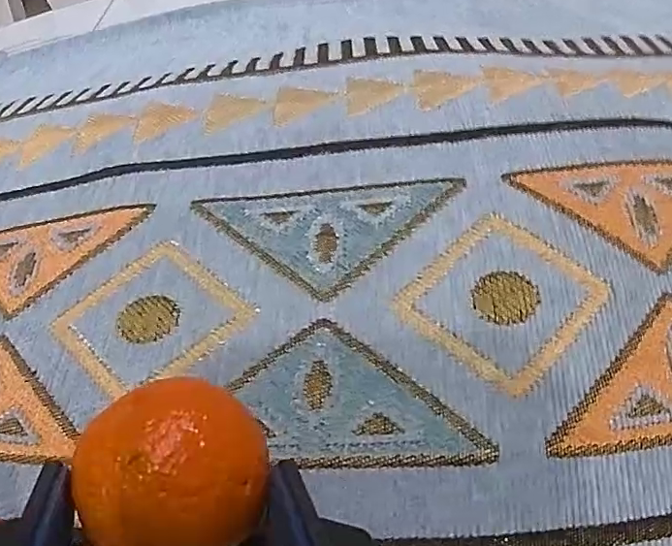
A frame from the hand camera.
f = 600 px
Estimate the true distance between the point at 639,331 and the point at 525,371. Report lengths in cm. It comes to 3.6 centimetres.
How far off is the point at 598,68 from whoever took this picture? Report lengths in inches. The point at 598,68 sits about 8.7 inches away.
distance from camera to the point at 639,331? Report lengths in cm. About 14.7 centimetres.
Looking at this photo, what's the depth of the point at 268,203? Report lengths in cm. It's roughly 18.9 centimetres from the lens.
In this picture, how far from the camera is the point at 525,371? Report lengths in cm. 14.4 centimetres from the camera.
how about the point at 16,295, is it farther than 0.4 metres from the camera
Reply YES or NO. NO
